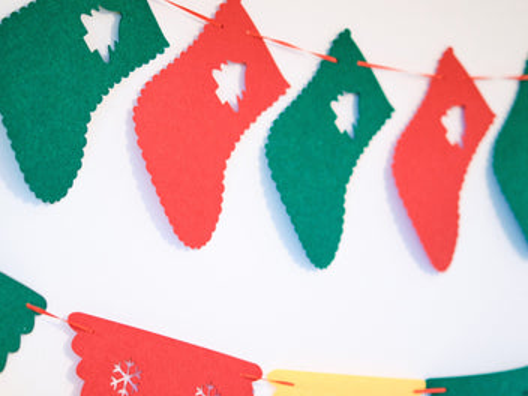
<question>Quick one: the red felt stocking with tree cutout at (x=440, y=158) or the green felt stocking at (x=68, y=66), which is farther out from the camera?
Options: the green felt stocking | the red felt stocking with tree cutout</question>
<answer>the red felt stocking with tree cutout</answer>
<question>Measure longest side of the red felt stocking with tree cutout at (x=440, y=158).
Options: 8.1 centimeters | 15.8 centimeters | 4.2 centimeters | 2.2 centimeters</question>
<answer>15.8 centimeters</answer>
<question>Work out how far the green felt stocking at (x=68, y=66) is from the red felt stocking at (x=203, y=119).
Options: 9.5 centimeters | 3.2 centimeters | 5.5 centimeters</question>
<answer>9.5 centimeters</answer>
